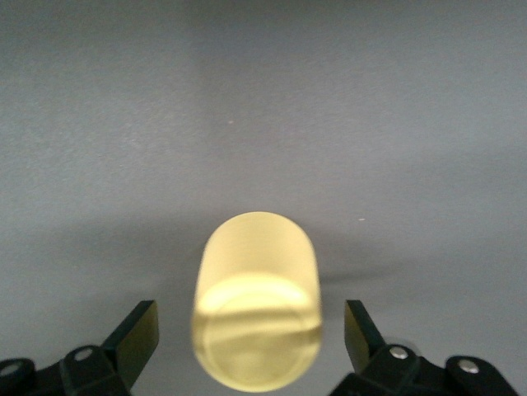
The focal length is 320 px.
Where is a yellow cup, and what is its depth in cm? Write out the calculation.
Location: (257, 318)
Edge pixels: (194, 301), (319, 301)
Apparent span = 319 − 194 = 125 px
True span ≈ 5.3 cm
Distance from the camera = focal length × true span / apparent span = 320 × 5.3 / 125 = 13.6 cm
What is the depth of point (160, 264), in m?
0.208
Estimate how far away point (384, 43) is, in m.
0.190
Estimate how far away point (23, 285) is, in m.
0.208
